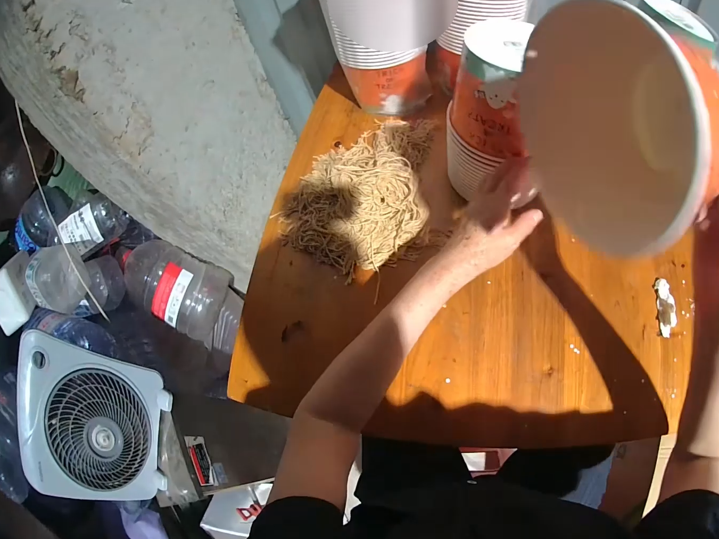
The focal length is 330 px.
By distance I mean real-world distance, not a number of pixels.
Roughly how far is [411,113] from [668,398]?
0.69 meters

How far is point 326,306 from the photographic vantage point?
483 mm

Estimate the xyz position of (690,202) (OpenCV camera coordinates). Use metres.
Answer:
(0.147, -0.029, 0.087)

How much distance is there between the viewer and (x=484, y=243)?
320mm

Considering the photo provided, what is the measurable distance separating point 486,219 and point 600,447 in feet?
1.27

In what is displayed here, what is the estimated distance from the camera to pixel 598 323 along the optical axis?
387 millimetres

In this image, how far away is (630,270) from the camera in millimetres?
380

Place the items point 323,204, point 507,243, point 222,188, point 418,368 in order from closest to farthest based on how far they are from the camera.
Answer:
point 507,243 → point 418,368 → point 323,204 → point 222,188

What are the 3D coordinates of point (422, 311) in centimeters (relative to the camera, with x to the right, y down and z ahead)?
(6.5, 4.4, 33.4)

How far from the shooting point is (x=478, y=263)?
32.1 centimetres

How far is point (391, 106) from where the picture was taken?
0.57m

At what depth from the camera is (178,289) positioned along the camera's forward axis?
0.82m

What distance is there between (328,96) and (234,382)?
0.61 meters

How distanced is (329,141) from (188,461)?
28.83 inches

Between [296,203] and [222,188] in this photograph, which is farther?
[222,188]

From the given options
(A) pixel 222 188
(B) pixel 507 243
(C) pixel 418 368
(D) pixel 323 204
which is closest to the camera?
(B) pixel 507 243

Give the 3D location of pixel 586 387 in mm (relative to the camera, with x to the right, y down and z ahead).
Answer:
(301, 170, 347)

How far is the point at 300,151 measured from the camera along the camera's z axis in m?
0.61

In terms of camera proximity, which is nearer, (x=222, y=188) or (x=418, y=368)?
(x=418, y=368)

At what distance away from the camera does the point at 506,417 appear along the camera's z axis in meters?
0.37

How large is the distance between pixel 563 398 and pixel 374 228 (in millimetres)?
371

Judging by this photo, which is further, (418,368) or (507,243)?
(418,368)

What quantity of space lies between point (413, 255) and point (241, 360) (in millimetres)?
319
